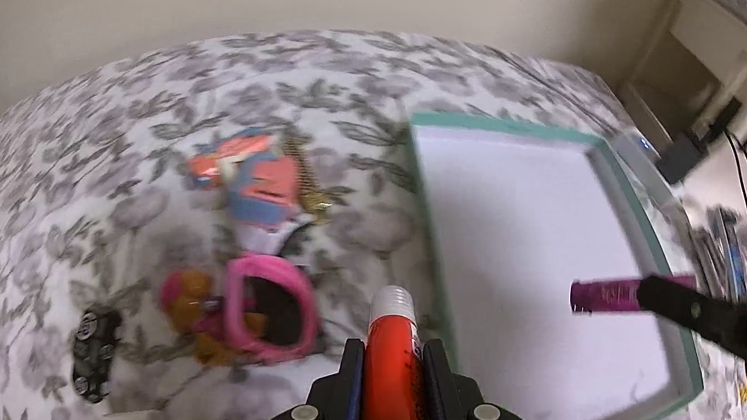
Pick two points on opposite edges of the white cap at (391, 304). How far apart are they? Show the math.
Actual span ≈ 1.7 cm
Edges: (371, 305), (413, 304)
Span in pixels = √((413 - 371)² + (305 - 304)²) = 42 px
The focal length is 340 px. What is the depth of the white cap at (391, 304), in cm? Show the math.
Depth = focal length × actual span / span in pixels = 340 × 1.7 / 42 = 13.8 cm
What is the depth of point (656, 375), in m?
0.219
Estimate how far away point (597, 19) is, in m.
0.396
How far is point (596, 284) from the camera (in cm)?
16.6
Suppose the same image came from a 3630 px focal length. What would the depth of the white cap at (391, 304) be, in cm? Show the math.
Depth = focal length × actual span / span in pixels = 3630 × 1.7 / 42 = 146.9 cm
